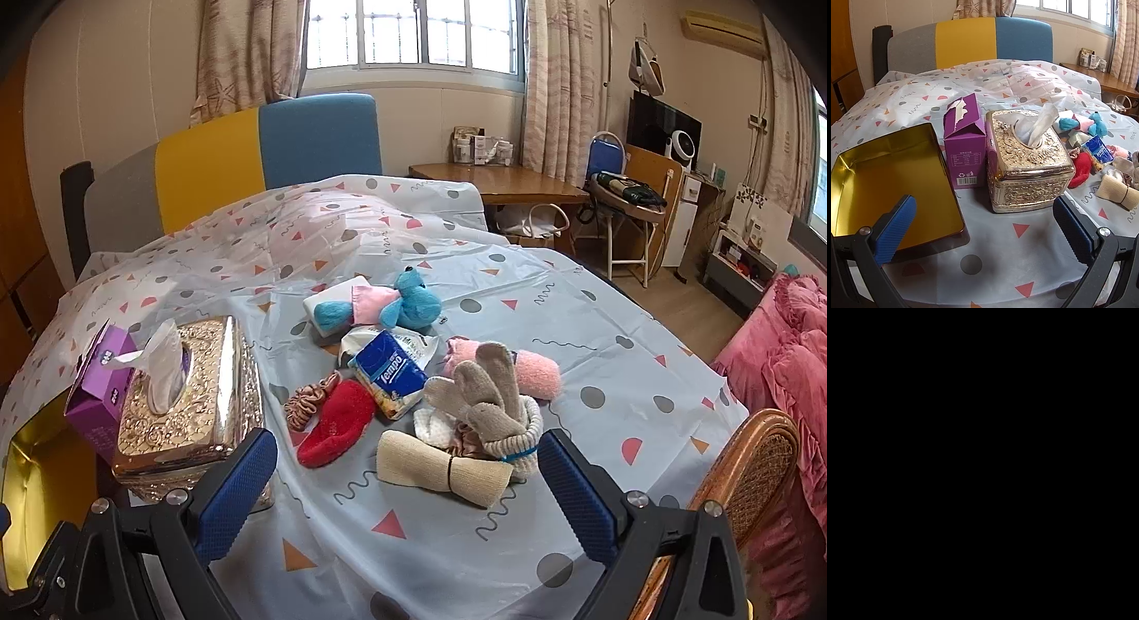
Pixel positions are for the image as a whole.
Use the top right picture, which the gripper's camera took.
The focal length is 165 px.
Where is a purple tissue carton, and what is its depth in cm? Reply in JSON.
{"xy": [966, 145], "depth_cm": 23.2}
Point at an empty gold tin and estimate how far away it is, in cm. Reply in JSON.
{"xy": [889, 182], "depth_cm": 30.5}
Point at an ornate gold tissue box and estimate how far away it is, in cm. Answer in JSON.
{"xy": [1026, 166], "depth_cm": 20.5}
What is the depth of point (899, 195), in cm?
28.1
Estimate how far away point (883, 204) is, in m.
0.265
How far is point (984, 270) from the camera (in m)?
0.184
